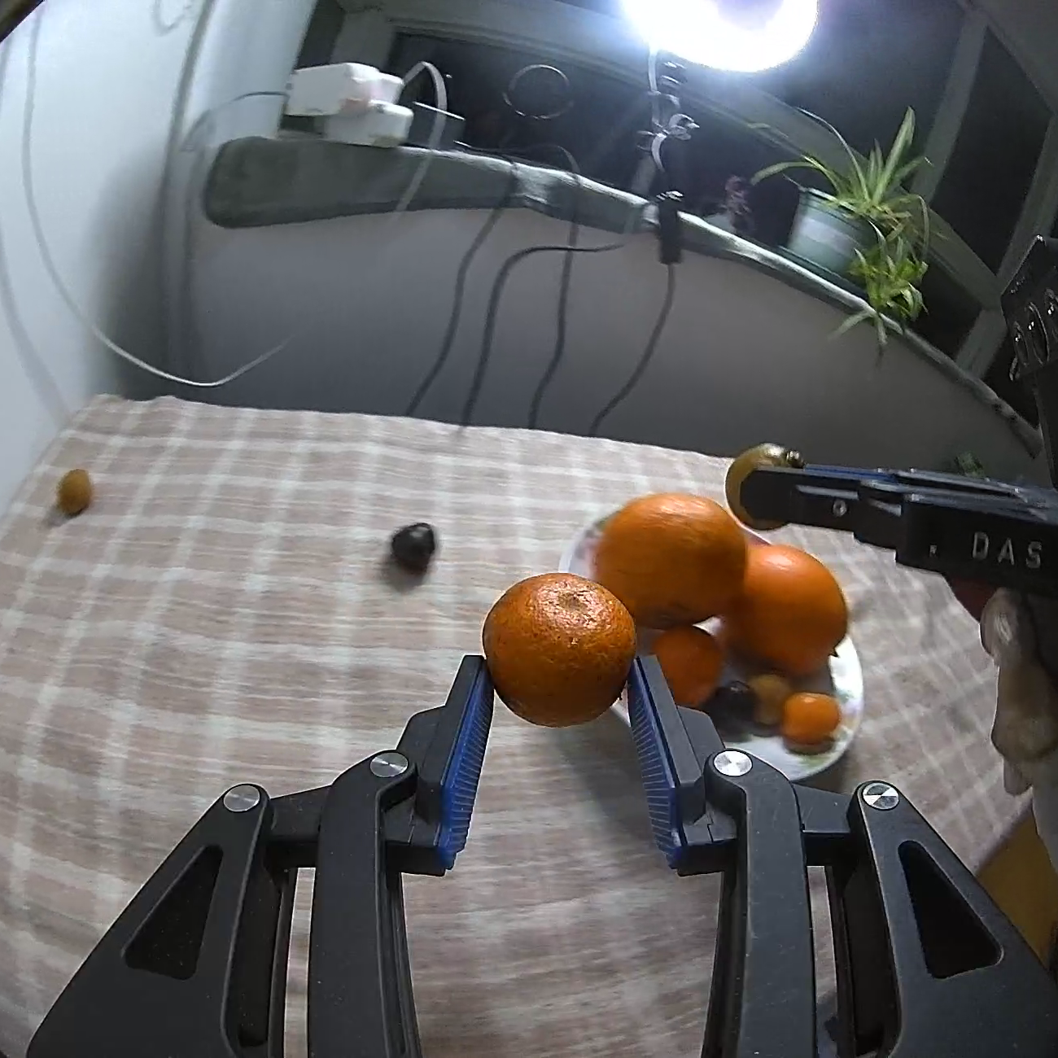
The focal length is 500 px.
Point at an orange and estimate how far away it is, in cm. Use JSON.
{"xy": [559, 637], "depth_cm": 11.0}
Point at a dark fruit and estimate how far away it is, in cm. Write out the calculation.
Location: (414, 541)
Edge pixels: (403, 568), (422, 522)
Apparent size = √((422 − 403)² + (568 − 522)²) = 50 px
Actual size ≈ 2.5 cm
Distance = focal length × actual size / apparent size = 500 × 2.5 / 50 = 25.0 cm
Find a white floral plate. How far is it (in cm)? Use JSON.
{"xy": [839, 681], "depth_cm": 23.9}
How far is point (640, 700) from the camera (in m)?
0.105
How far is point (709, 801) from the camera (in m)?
0.074
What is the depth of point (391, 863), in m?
0.062
